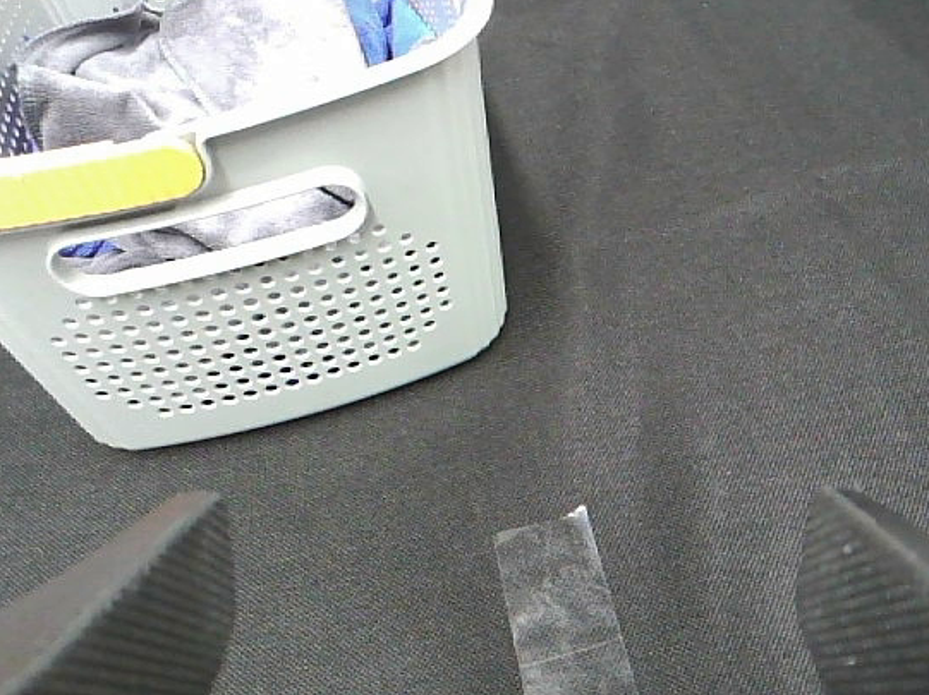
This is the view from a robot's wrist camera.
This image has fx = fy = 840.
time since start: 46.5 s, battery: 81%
If the gripper moves 19 centimeters in the direction it points, is it still short of the grey holey plastic basket at (315, 349), or not? True or false?
true
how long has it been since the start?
46.5 seconds
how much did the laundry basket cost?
i can't tell the basket's price from a photo.
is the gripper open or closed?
it's open
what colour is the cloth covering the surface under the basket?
it's a dark grey, almost black.
What lateral offset separates the grey holey plastic basket at (315, 349) from the gripper's fingertips? Use a full sentence.
Taken left-right from the claw, the grey holey plastic basket at (315, 349) is located 9.1 centimeters left.
